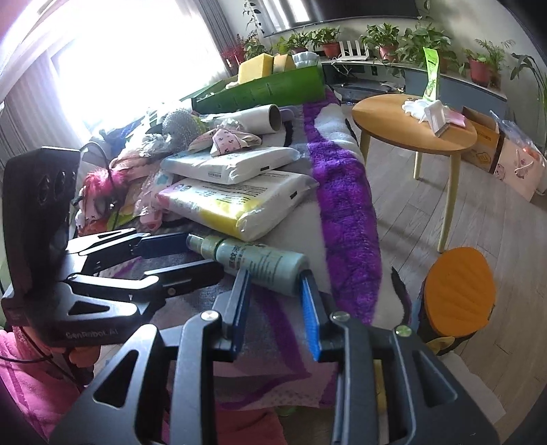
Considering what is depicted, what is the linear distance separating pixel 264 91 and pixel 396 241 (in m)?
0.639

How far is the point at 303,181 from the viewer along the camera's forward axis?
0.172 metres

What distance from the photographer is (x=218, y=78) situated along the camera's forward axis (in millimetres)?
2244

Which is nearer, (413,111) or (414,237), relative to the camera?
(413,111)

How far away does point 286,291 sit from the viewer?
11.4 centimetres

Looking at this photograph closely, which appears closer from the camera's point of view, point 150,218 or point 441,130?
point 150,218

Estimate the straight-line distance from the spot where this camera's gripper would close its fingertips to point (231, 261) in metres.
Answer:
0.031

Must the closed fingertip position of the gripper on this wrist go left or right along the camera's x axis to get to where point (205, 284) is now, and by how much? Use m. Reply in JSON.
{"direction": "left", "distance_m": 0.046}

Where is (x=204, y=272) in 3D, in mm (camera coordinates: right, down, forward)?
(-45, 31, 126)

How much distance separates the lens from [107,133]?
130.5cm

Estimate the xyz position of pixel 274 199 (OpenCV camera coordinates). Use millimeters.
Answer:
(-1, -16, 147)

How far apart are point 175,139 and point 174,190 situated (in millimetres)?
90

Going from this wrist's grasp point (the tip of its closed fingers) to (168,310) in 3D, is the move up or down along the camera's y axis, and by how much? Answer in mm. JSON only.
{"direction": "down", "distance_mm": 33}

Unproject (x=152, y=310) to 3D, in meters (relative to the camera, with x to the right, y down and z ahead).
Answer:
(-0.065, 0.046, 0.090)

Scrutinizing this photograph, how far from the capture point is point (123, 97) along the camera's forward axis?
1730 millimetres

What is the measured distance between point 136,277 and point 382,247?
2.335 feet

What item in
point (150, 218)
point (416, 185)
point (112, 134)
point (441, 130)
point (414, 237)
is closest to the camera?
point (150, 218)

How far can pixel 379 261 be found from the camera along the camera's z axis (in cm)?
12.6

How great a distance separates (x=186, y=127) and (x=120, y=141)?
5.783 ft

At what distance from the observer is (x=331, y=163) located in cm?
18.6

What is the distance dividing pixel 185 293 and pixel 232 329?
5.5 centimetres

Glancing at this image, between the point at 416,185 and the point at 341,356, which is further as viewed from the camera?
the point at 416,185

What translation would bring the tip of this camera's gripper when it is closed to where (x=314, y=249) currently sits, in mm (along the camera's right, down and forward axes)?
(25, -19, 10)

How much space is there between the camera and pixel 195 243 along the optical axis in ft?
0.519

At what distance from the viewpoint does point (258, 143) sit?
21.6 centimetres

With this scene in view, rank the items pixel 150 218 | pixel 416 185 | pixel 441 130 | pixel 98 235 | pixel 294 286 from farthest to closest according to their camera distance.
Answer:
pixel 416 185, pixel 441 130, pixel 150 218, pixel 98 235, pixel 294 286

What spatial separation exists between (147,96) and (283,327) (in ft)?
9.615
